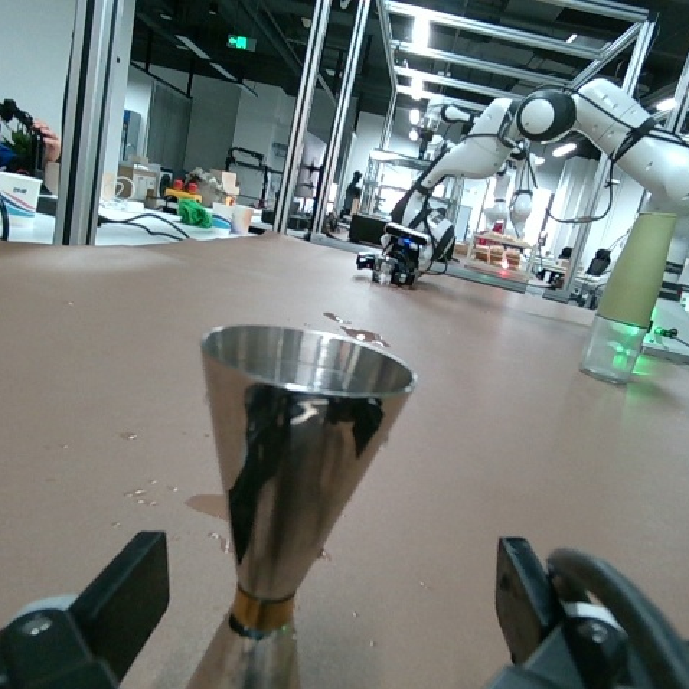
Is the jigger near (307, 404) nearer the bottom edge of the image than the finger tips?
no
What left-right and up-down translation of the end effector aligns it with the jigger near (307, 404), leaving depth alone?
left 1 mm / up 58 mm
